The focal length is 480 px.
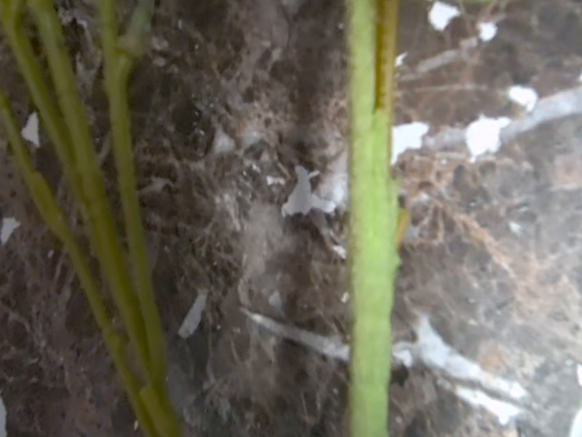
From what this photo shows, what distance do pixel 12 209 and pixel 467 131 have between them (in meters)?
0.13

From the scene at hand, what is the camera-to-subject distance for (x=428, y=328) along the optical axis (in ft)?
0.39

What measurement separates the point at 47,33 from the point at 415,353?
126 mm

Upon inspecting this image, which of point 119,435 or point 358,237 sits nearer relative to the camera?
point 358,237

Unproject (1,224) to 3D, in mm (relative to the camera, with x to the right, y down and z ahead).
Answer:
(-85, 2, 142)

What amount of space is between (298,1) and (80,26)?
0.195 ft

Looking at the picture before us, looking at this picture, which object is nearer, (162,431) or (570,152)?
(570,152)

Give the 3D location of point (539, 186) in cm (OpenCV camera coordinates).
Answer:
(5.6, -0.7, 11.1)

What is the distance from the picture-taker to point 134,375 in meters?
0.14

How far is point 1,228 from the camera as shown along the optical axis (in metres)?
0.14

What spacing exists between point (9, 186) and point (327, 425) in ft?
0.36

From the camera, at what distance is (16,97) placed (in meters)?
0.14

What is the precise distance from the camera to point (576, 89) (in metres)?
0.11

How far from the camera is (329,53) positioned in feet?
0.39

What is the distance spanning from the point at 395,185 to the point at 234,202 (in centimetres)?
4.1

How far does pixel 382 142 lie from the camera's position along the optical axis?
11.1cm

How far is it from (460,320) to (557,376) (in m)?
0.03

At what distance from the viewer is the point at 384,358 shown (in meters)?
0.11

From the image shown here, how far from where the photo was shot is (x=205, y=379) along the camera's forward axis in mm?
133

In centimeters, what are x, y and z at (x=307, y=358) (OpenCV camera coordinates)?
(0.4, 3.4, 12.6)

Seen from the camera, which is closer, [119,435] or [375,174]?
[375,174]
